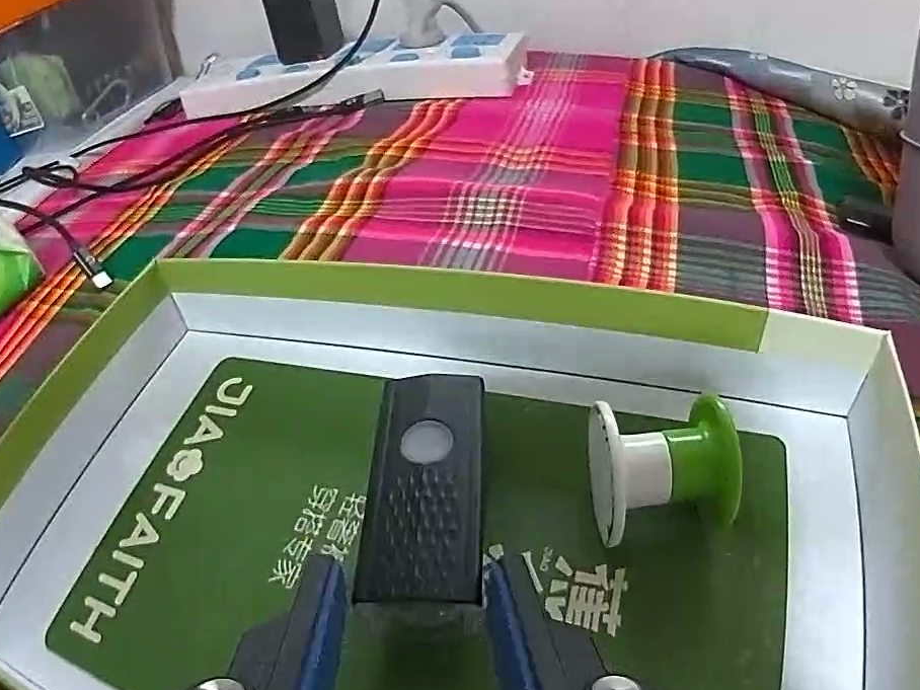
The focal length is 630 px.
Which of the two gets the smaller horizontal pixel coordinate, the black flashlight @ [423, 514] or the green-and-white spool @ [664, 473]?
the black flashlight
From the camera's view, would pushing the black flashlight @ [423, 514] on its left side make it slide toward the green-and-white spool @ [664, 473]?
yes
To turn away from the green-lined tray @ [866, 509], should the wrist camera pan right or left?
left
